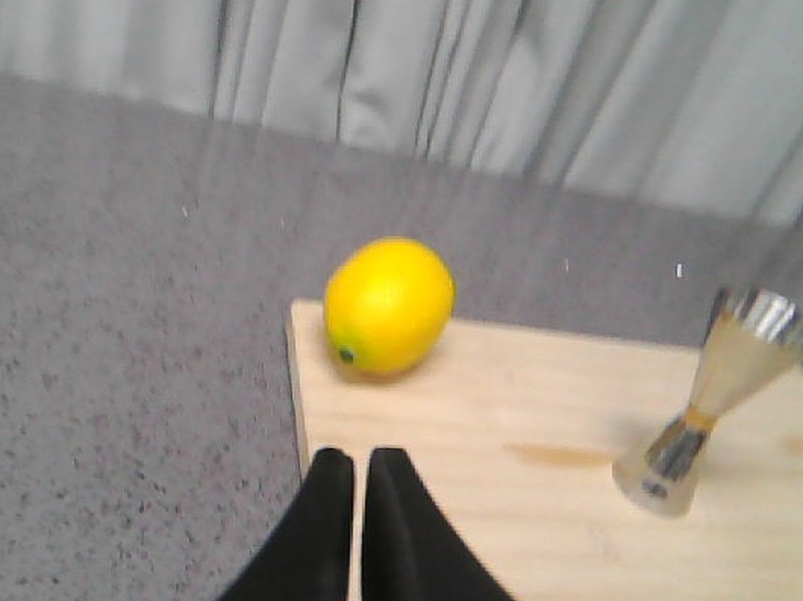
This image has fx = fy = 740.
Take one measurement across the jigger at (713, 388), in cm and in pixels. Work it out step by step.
Physical size ~ 12.3 cm
Opposite edges: (628, 494), (786, 299)
Apparent size = sqrt((786 - 628)**2 + (494 - 299)**2) = 251 px
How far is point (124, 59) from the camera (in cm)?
66.6
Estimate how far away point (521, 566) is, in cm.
32.7
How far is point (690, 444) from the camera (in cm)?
36.4
